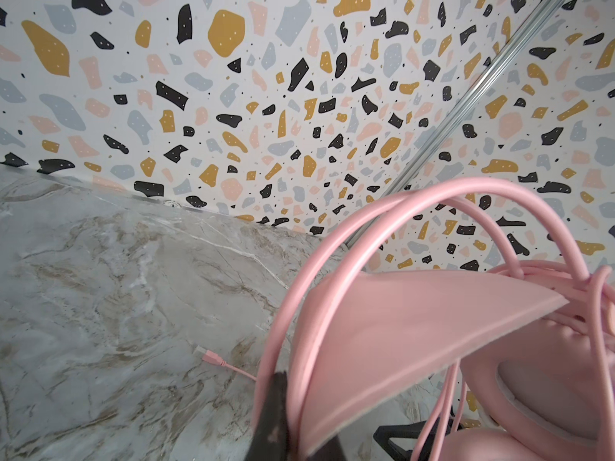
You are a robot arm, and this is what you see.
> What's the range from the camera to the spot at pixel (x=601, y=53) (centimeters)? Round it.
around 60 cm
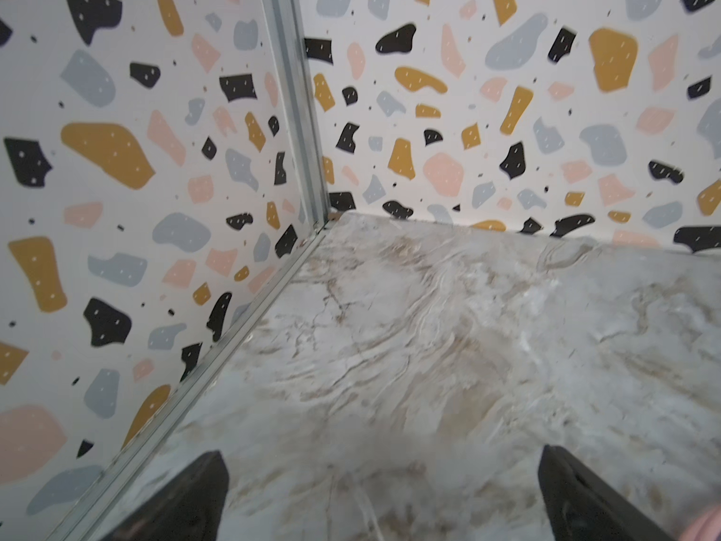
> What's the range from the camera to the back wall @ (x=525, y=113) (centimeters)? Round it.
around 38 cm
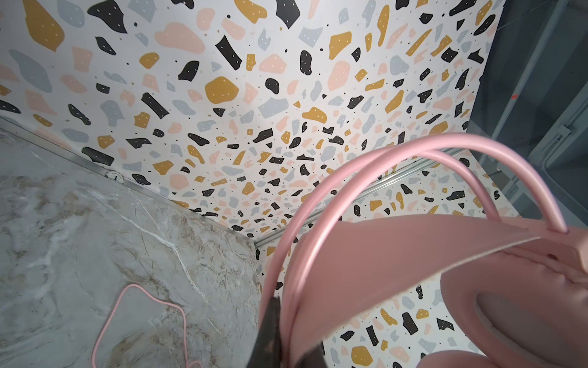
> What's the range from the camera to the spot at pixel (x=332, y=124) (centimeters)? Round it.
around 58 cm
